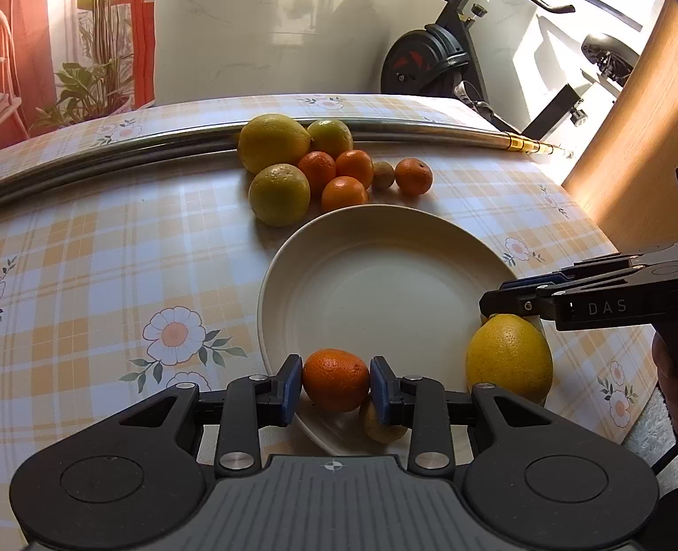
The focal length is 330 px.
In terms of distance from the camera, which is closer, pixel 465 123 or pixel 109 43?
pixel 465 123

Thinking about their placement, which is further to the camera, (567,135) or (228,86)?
(228,86)

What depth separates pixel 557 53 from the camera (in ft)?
2.55

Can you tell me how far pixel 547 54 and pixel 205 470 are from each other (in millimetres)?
1382

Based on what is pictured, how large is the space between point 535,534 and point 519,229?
1.121ft

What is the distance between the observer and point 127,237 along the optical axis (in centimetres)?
21.0

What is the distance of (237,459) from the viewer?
0.06 m

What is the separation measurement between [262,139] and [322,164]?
53 mm

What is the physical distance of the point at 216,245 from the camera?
0.22 meters

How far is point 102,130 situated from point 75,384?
31.1cm

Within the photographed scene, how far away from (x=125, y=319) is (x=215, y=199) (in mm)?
122

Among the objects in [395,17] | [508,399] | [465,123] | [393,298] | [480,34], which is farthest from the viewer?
[395,17]

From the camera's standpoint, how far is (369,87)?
142.5 cm

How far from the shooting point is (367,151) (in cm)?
34.0

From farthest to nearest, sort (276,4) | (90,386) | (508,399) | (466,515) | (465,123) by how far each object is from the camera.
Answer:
1. (276,4)
2. (465,123)
3. (90,386)
4. (508,399)
5. (466,515)

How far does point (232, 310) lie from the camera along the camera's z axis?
0.20m

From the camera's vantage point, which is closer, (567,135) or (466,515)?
(466,515)

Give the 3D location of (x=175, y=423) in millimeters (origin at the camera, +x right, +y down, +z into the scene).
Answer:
(-40, 36, 68)

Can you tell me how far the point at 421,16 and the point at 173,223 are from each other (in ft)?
5.15

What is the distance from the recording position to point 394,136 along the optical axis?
35.3 centimetres

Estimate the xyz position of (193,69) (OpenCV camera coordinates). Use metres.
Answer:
(-0.563, -0.810, 1.023)

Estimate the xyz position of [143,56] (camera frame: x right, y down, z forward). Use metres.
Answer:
(-0.602, -0.687, 0.726)

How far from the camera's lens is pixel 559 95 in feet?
2.11
